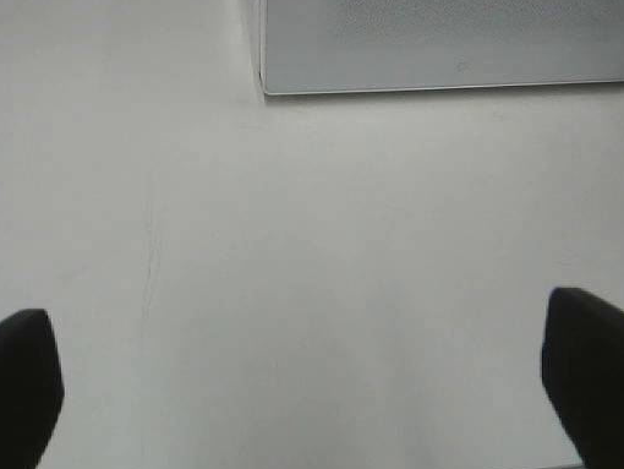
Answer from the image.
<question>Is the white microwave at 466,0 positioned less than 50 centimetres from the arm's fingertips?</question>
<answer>yes</answer>
